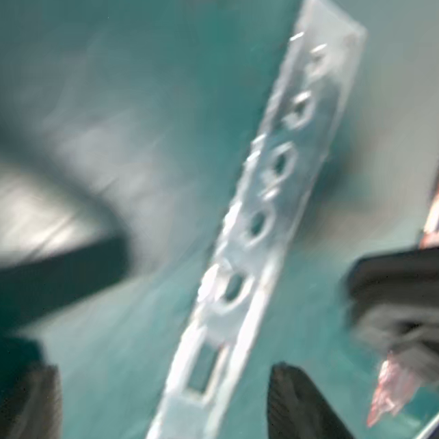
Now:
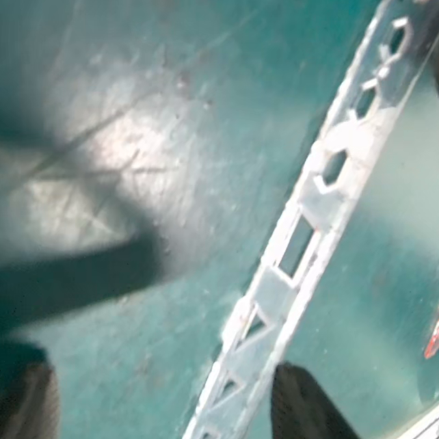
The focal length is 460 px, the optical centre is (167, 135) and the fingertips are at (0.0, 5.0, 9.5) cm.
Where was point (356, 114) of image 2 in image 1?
[249, 234]
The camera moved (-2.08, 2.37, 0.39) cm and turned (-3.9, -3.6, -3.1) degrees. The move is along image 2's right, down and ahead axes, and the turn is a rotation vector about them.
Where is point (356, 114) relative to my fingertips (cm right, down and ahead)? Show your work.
Same point in image 1: (249, 234)
Lens distortion: small, but non-square pixels can throw off triangulation
Depth by eye: about 12.4 cm
Right of the camera = (x - centre x) * depth / focal length = (356 - 167) * 12.4 / 460 = 5.1 cm
Down from the camera = (y - centre y) * depth / focal length = (114 - 135) * 12.4 / 460 = -0.6 cm
From the fingertips = (right, down, depth) - fingertips = (5.1, -0.6, 12.4) - (0.0, 5.0, 9.5) = (5.1, -5.6, 2.9) cm
Between the fingers? no
